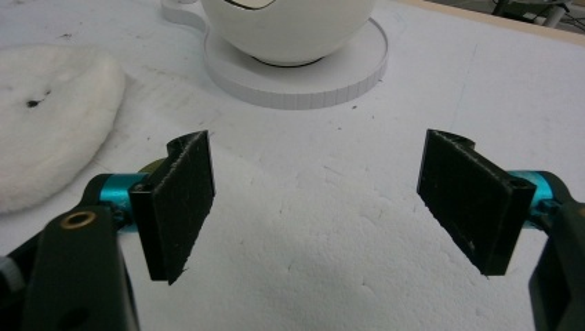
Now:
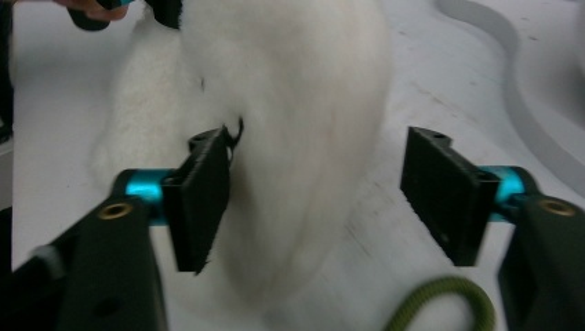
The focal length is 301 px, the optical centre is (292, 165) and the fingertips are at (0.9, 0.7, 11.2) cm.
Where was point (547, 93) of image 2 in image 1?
[221, 54]
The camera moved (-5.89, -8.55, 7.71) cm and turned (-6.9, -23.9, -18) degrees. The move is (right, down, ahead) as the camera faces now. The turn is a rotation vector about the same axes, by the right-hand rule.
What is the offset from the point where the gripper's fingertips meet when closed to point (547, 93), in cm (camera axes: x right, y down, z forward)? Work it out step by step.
Match in image 1: (221, 54)
Lens distortion: small
Corrected for the turn = (221, 54) rotated by (6.9, 23.9, 18) degrees = (393, 11)
Parallax in x = 393 − 547 = -154 px
Pixels from centre = 393 − 292 = 101 px
Depth = (focal length × move right − pixels from centre × move ahead) / parallax = (301 × (-5.89) − 101 × 7.71) / (-154) = (-1772.89 − 778.71) / (-154) = -2551.6 / (-154) = 16.6 cm
Right of the camera = (x − centre x) × depth / focal length = (547 − 292) × 16.6 / 301 = 14.1 cm
Down from the camera = (y − centre y) × depth / focal length = (93 − 165) × 16.6 / 301 = -4.0 cm
Offset = (right, down, depth) − fingertips = (14.1, -4.0, 16.6) − (0.9, 0.7, 11.2) = (13.2, -4.7, 5.4) cm
Would closing now pinch that exact spot? no
